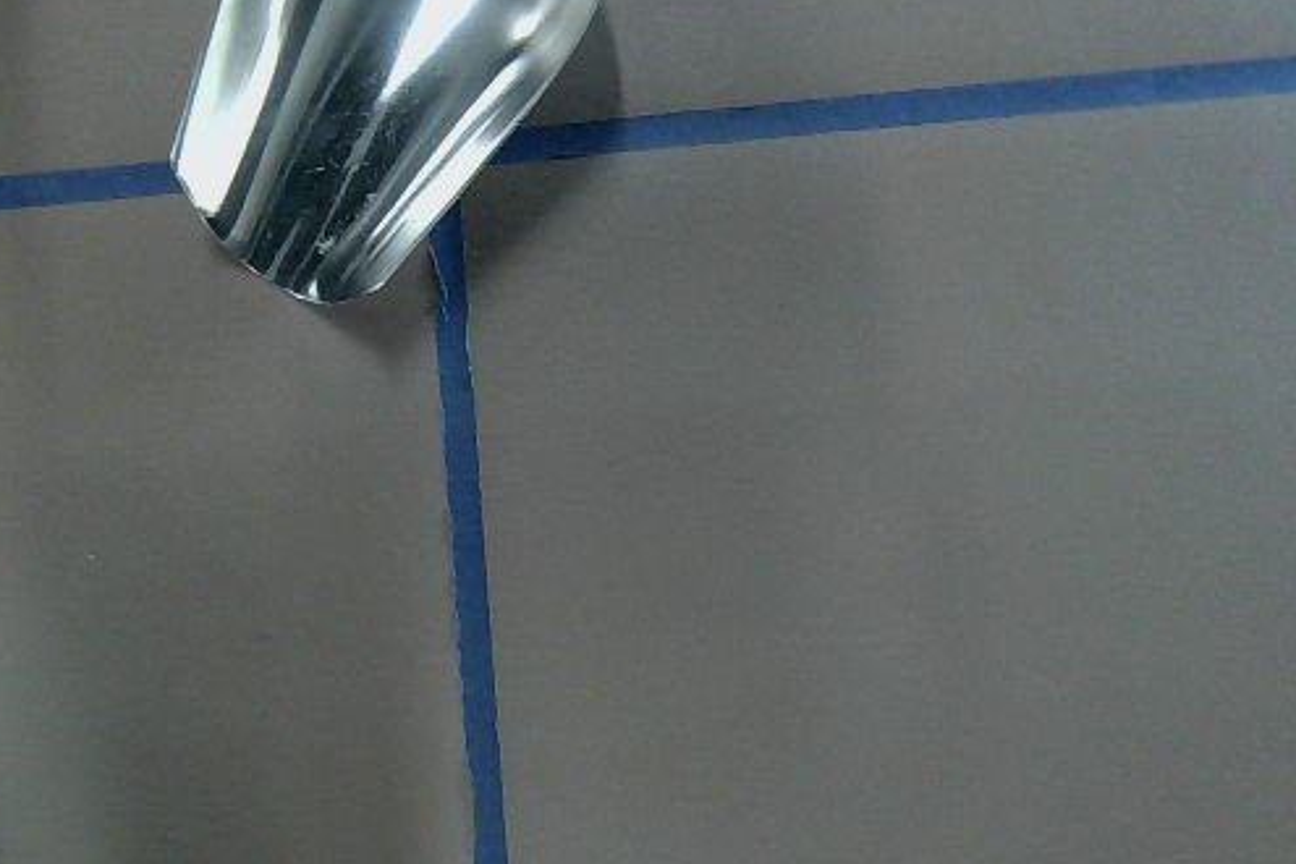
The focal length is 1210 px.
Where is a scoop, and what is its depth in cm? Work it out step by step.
Location: (407, 6)
Edges: (220, 7), (529, 106)
Span in pixels = √((529 − 220)² + (106 − 7)²) = 324 px
Real span ≈ 9.0 cm
Distance = focal length × real span / span in pixels = 1210 × 9.0 / 324 = 33.6 cm
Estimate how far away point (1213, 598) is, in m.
0.342
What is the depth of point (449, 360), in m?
0.355
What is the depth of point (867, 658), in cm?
34.8
